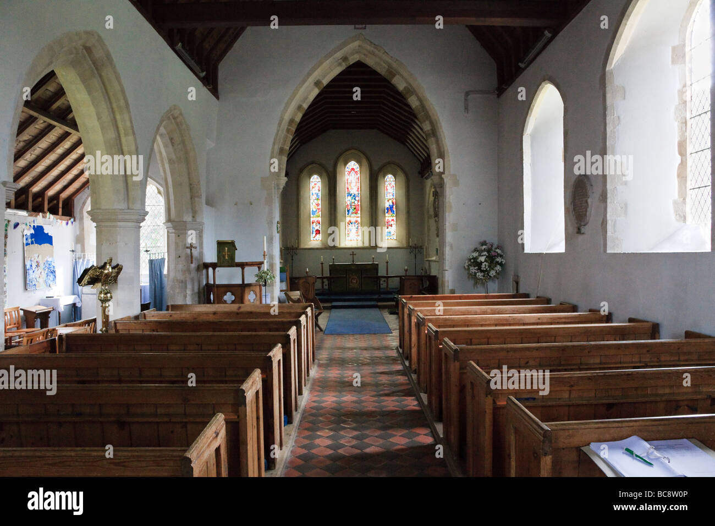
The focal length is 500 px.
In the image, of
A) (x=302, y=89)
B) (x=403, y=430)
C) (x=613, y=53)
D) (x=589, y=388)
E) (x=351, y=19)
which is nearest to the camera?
(x=589, y=388)

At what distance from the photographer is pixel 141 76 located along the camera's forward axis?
5.69m

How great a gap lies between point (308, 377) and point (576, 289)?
3190mm

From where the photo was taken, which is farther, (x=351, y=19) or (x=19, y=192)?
(x=19, y=192)

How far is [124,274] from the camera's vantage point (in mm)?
5480

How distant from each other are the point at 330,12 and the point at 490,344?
4.96 meters

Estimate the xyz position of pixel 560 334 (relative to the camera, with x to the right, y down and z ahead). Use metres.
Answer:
(1.62, 0.57, 3.96)

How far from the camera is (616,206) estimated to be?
4.96 m

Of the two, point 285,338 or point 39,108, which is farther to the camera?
point 39,108

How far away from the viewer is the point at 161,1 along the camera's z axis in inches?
243

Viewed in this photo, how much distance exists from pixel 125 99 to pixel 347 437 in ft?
13.8

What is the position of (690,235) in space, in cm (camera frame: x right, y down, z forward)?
(303, -25, 453)

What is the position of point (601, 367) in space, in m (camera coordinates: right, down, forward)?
(1.52, 0.65, 3.10)

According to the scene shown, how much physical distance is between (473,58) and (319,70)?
2.70m

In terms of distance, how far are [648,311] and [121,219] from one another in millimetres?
5284

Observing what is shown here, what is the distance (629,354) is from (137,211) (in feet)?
16.1

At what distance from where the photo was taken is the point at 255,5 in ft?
21.0

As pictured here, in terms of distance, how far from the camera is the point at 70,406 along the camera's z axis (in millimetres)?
2156

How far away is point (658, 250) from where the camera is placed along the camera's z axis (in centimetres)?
466

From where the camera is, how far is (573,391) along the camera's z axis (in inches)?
89.7

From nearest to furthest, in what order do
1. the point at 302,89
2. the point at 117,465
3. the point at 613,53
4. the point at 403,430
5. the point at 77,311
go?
the point at 117,465
the point at 403,430
the point at 613,53
the point at 302,89
the point at 77,311

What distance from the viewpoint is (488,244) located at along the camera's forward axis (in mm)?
8469

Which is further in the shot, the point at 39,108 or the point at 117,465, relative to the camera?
the point at 39,108
